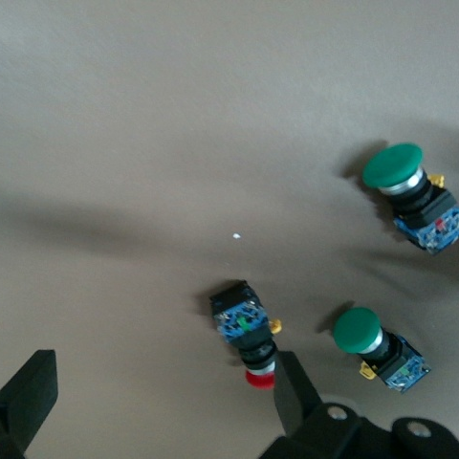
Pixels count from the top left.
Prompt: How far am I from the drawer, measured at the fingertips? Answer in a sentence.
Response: I can't spot any drawer.

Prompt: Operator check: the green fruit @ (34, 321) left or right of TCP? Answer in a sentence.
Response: I don't see the green fruit anywhere in the frame.

Prompt: Where in the image can you see a red button?
Response: (249, 336)

